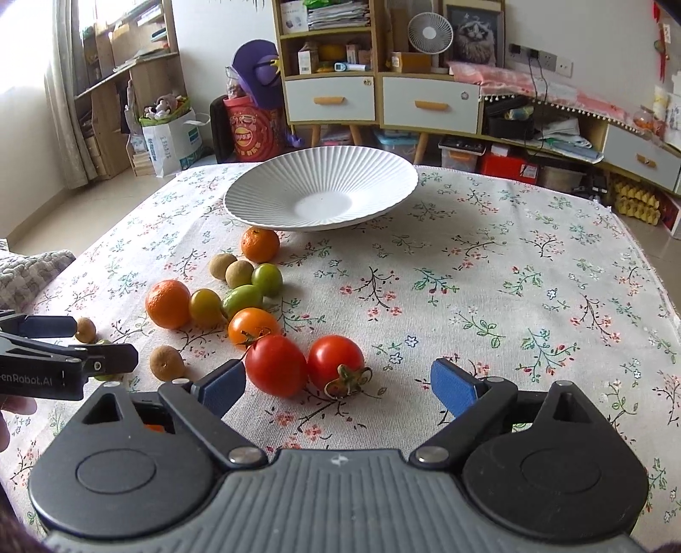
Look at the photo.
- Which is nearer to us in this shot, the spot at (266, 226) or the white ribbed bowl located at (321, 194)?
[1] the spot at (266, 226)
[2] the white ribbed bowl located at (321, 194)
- [1] the spot at (266, 226)
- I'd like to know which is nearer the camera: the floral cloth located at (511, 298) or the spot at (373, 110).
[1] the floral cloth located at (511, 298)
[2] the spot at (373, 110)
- [1] the floral cloth located at (511, 298)
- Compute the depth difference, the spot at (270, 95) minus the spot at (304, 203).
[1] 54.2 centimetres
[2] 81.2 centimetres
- [2] 81.2 centimetres
